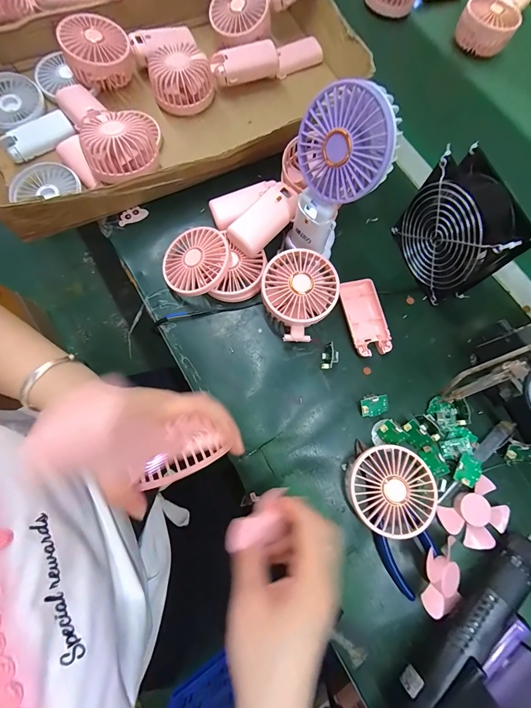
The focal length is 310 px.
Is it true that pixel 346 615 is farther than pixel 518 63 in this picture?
No

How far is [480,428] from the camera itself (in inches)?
13.88

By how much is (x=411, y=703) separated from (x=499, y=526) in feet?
0.587

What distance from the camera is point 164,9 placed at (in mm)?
463

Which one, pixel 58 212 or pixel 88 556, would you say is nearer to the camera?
pixel 88 556

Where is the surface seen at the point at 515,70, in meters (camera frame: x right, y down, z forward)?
(0.429, -0.486, 0.529)

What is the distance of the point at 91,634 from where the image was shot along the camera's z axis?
0.670ft

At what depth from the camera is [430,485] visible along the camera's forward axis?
12.60 inches

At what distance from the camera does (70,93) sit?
1.399 ft

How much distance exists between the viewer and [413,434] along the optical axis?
1.120 feet

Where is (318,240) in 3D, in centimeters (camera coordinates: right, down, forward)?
(6.1, -13.3, 35.9)

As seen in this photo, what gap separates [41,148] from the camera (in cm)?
41.3

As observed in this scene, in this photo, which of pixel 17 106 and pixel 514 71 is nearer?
pixel 17 106

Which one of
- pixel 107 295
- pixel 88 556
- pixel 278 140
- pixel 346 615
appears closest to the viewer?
pixel 88 556

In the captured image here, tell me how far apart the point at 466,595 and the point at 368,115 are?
44.3 cm

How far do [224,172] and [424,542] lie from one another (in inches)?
19.53

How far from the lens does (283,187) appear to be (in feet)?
1.210

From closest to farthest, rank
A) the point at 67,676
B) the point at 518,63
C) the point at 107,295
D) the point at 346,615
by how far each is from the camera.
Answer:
the point at 67,676, the point at 346,615, the point at 518,63, the point at 107,295

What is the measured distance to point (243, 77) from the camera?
44.7 cm

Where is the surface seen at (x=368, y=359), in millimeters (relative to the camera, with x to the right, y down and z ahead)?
(125, 7, 374)

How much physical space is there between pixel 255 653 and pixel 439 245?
1.345 feet

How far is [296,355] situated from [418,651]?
0.308 metres

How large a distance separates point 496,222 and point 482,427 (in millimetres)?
227
